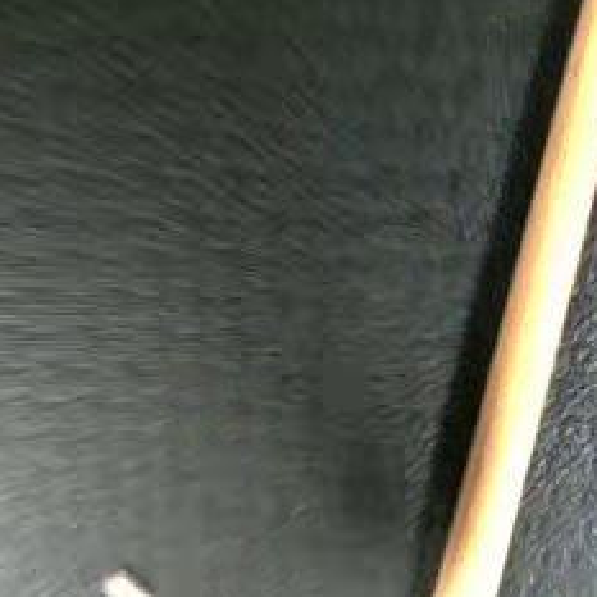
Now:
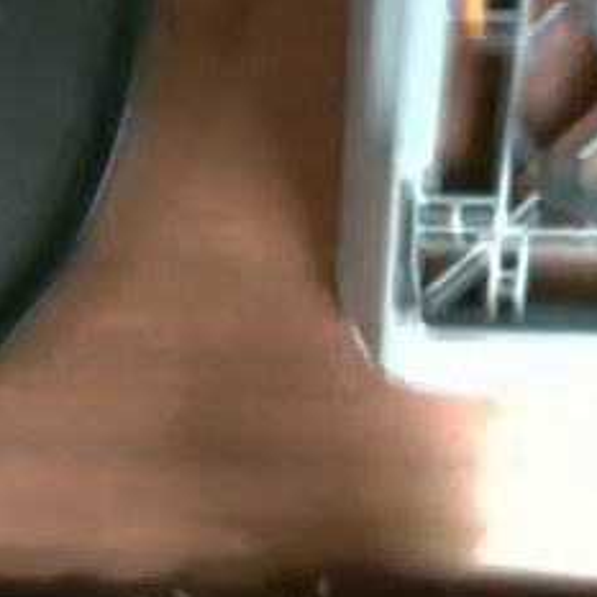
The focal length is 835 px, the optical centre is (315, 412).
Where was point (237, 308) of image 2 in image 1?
out of view
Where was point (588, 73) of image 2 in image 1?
out of view
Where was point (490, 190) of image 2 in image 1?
out of view
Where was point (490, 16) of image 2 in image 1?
out of view
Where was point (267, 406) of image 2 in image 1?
out of view
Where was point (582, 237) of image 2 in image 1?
out of view
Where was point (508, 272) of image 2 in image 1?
out of view
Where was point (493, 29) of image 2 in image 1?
out of view
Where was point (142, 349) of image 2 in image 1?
out of view
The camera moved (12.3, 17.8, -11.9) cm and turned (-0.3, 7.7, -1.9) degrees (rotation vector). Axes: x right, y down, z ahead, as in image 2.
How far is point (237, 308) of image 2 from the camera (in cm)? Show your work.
Match in image 1: out of view, so can't triangulate
Estimated depth: about 28.7 cm
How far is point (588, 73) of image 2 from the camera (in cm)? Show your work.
Match in image 1: out of view, so can't triangulate
Estimated depth: about 25.2 cm
